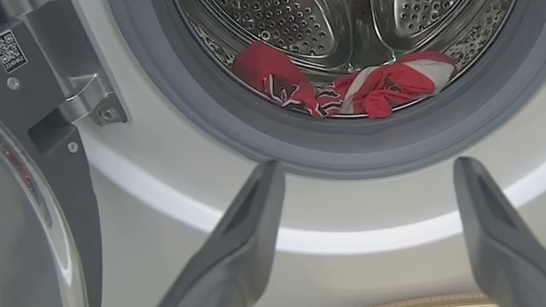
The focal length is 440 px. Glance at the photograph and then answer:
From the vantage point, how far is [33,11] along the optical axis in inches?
10.69

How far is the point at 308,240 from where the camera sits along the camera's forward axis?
0.411m

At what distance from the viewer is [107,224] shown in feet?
1.308

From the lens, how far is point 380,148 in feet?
1.158

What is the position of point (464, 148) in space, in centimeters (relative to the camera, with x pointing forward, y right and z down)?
(34.2, 15.5, -0.2)

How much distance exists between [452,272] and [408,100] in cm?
17.2

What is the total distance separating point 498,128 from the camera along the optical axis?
327 millimetres

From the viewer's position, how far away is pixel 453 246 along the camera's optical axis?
1.277ft

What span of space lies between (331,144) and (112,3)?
19.0 cm

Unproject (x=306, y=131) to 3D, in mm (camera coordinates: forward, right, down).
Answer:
(375, 28, -19)

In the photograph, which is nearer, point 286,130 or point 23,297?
point 23,297

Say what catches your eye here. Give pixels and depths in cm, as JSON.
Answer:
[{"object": "grey seal", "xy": [362, 155], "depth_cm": 35.7}]

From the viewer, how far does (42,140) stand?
28.4cm

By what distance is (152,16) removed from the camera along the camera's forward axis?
29.4cm

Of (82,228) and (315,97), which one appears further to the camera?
(315,97)

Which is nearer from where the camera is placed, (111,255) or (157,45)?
(157,45)

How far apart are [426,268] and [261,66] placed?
0.251 m

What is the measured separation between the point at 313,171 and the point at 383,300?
0.167 meters
